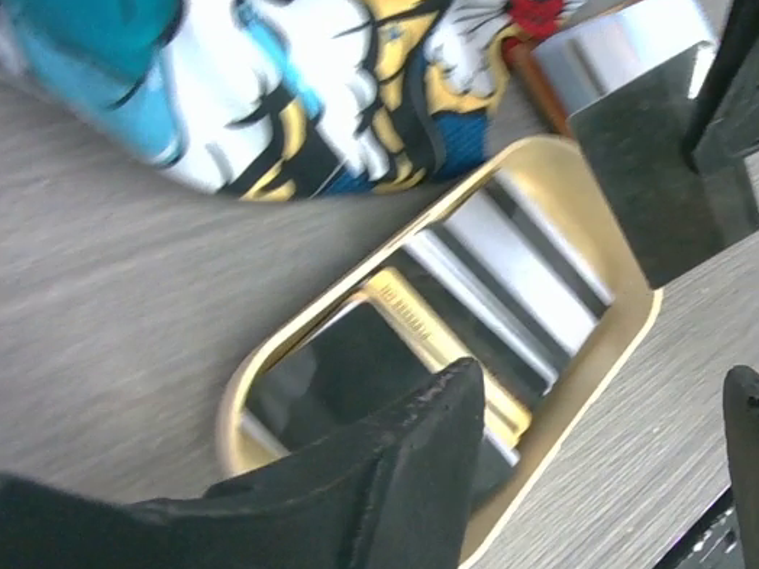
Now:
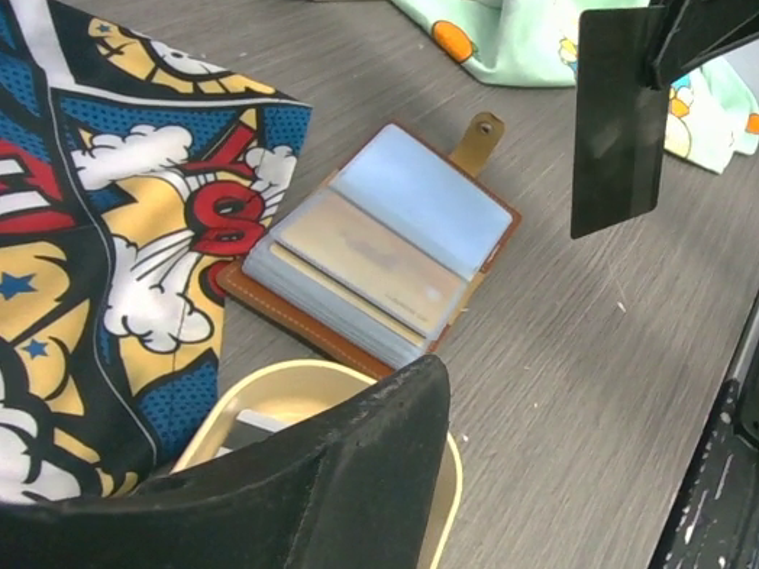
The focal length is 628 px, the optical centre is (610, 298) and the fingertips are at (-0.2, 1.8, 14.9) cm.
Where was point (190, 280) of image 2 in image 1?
[492, 41]
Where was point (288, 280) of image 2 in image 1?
[563, 78]
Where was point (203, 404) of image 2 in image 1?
[473, 147]
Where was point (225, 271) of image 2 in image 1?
[516, 49]
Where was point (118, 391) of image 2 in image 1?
[421, 105]
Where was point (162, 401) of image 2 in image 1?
[447, 132]
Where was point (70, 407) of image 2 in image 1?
[391, 98]
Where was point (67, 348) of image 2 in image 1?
[410, 46]
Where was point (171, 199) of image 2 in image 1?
out of view
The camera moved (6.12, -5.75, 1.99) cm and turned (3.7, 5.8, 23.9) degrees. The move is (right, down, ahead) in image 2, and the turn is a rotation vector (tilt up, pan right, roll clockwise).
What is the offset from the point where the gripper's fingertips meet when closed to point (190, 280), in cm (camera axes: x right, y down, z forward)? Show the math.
Match in image 1: (492, 41)
Lens distortion: small
With the camera's turn undone = (492, 41) rotated by (-3.7, -5.8, -23.9) degrees = (342, 162)
Disparity in x = 342 − 190 = 152 px
Pixels from centre = 342 − 610 = -268 px
Depth = (focal length × move right − pixels from centre × move ahead) / disparity = (628 × 6.12 − (-268) × 1.99) / 152 = (3843.36 − (-533.32)) / 152 = 4376.68 / 152 = 28.8 cm
Right of the camera ≈ -19.5 cm
Down from the camera ≈ -0.8 cm
From the fingertips = (right, down, depth) − fingertips = (-19.5, -0.8, 28.8) − (-0.2, 1.8, 14.9) = (-19.3, -2.6, 13.9) cm
Would closing now pinch that exact spot? no
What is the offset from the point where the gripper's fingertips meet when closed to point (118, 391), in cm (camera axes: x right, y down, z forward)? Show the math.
Match in image 1: (421, 105)
Lens distortion: small
With the camera's turn undone = (421, 105) rotated by (-3.7, -5.8, -23.9) degrees = (298, 249)
Disparity in x = 298 − 118 = 180 px
Pixels from centre = 298 − 610 = -312 px
Depth = (focal length × move right − pixels from centre × move ahead) / disparity = (628 × 6.12 − (-312) × 1.99) / 180 = (3843.36 − (-620.88)) / 180 = 4464.24 / 180 = 24.8 cm
Right of the camera ≈ -19.8 cm
Down from the camera ≈ 3.8 cm
From the fingertips = (right, down, depth) − fingertips = (-19.8, 3.8, 24.8) − (-0.2, 1.8, 14.9) = (-19.6, 2.0, 9.9) cm
Would closing now pinch that exact spot? no
